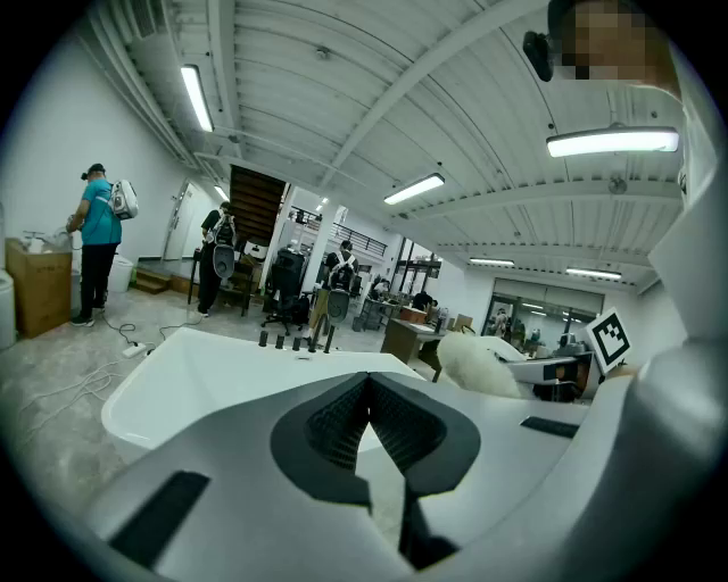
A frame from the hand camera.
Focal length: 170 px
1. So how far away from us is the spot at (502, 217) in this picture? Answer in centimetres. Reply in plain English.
From the viewpoint of this photo, the spot at (502, 217) is 232.3 centimetres away.
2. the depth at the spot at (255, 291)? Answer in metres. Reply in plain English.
The camera sees the spot at (255, 291) at a depth of 2.931 metres.
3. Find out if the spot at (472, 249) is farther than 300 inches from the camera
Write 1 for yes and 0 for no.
0
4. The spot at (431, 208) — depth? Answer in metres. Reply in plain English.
The z-distance from the camera to the spot at (431, 208) is 2.860 metres.
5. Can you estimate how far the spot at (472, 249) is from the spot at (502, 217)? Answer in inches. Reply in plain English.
The vector from the spot at (502, 217) to the spot at (472, 249) has a length of 66.5 inches.
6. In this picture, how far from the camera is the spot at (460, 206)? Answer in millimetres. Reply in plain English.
The estimated depth of the spot at (460, 206) from the camera is 2354 millimetres.
